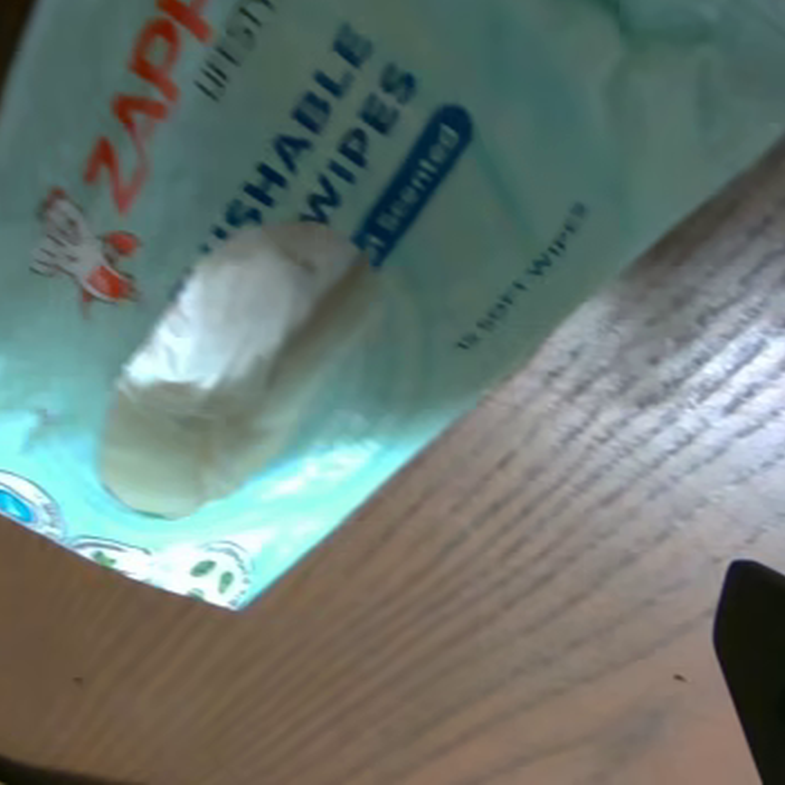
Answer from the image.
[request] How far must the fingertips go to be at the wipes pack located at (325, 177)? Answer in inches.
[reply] 2.3 inches.
